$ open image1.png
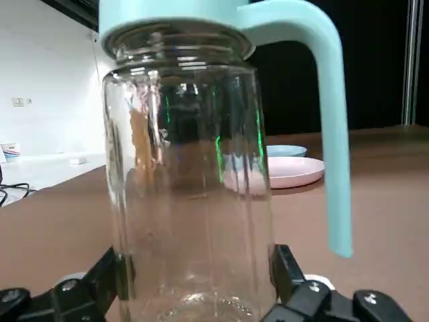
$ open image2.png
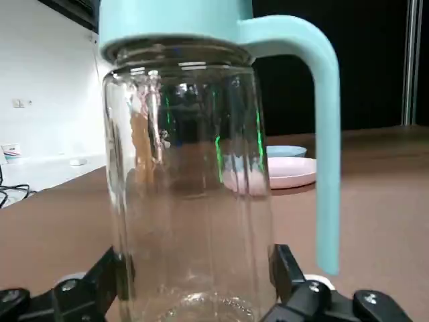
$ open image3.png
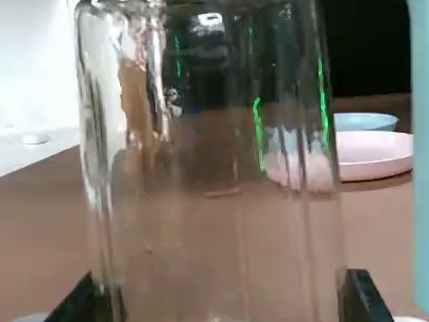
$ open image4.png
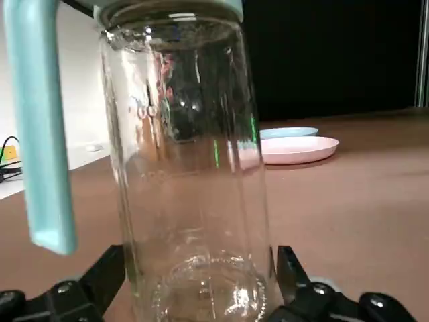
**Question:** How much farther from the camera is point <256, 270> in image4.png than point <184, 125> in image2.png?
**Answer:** 2.4 cm.

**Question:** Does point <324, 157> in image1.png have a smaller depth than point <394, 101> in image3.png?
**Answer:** Yes.

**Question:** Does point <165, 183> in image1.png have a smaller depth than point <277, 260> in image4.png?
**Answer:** Yes.

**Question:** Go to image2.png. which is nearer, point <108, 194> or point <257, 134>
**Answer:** Point <257, 134>.

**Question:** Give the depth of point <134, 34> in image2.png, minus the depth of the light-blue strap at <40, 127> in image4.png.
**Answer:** 2.1 cm.

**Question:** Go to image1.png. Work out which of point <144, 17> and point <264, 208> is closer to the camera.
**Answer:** Point <144, 17>.

